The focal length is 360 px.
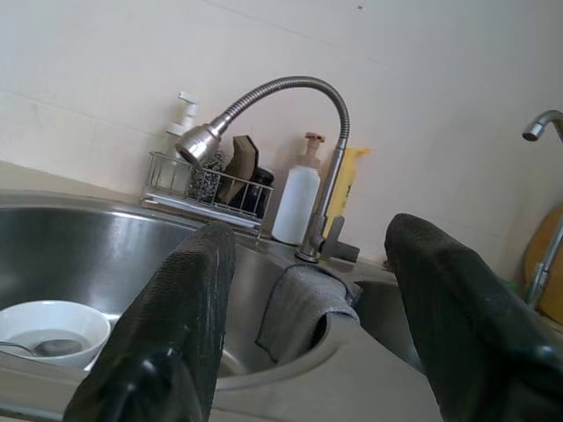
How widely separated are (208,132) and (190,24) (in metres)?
0.309

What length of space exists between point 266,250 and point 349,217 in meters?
0.199

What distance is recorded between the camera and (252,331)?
1.639 ft

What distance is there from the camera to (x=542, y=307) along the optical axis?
644 millimetres

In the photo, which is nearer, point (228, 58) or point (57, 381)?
point (57, 381)

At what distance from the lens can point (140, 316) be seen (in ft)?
0.196

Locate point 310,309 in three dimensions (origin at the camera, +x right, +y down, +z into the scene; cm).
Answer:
(3.4, 11.4, 39.2)

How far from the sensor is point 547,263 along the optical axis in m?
0.640

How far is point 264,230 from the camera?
617mm

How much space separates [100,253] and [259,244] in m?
0.229

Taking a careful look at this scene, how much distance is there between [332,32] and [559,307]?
62.2cm

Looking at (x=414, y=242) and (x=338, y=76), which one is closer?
(x=414, y=242)

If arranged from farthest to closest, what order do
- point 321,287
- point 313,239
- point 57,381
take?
point 313,239 → point 321,287 → point 57,381

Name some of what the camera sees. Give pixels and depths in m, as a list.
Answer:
- tap (258, 94): 0.426 m
- spoon (46, 346): 0.409 m

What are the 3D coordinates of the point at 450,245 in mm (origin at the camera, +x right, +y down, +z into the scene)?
(36, 8, 75)

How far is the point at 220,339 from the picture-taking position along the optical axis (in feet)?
0.260

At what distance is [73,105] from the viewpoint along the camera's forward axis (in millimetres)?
592

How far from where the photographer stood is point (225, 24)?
1.965ft
